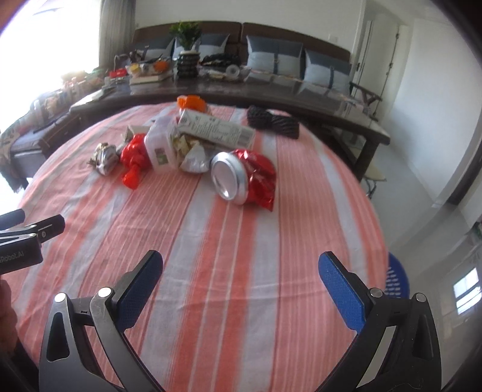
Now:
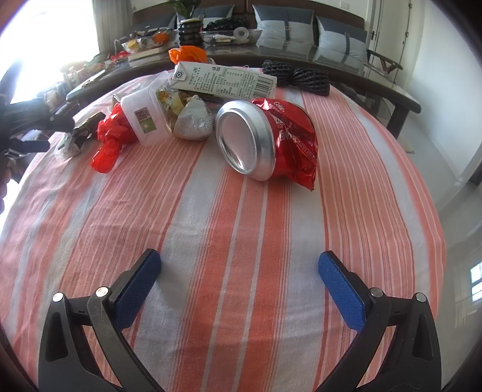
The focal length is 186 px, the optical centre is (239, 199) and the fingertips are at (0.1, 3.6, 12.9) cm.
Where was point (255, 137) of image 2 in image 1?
[236, 178]
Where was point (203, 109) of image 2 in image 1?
[203, 153]
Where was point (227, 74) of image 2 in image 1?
[220, 125]
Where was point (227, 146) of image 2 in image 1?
[218, 182]
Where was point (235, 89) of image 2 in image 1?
[224, 137]
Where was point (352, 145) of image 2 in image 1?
[308, 179]
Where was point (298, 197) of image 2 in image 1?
[262, 216]
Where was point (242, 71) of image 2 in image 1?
[230, 123]
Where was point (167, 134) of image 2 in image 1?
[174, 167]
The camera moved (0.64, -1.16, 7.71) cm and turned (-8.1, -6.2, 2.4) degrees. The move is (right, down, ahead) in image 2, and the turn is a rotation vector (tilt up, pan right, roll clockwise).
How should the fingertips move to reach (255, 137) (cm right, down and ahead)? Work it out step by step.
Match in image 1: (236, 178)
Lens distortion: too large to triangulate
Depth by eye: about 10.7 cm
Right of the camera = (x - centre x) * depth / focal length = (255 - 239) * 10.7 / 186 = 0.9 cm
Down from the camera = (y - centre y) * depth / focal length = (137 - 199) * 10.7 / 186 = -3.6 cm
From the fingertips = (right, down, depth) - fingertips = (0.9, -3.6, 10.7) - (0.1, 3.6, 12.9) = (0.8, -7.2, -2.2) cm
Between the fingers? no
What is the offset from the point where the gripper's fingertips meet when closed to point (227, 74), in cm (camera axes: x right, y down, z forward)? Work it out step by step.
Match in image 1: (220, 125)
Lens distortion: too large to triangulate
Depth by eye: about 16.6 cm
Right of the camera: about -1.2 cm
Down from the camera: about -13.4 cm
From the fingertips = (right, down, depth) - fingertips = (-1.2, -13.4, 16.6) - (0.1, 3.6, 12.9) = (-1.3, -17.0, 3.7) cm
Between the fingers? no
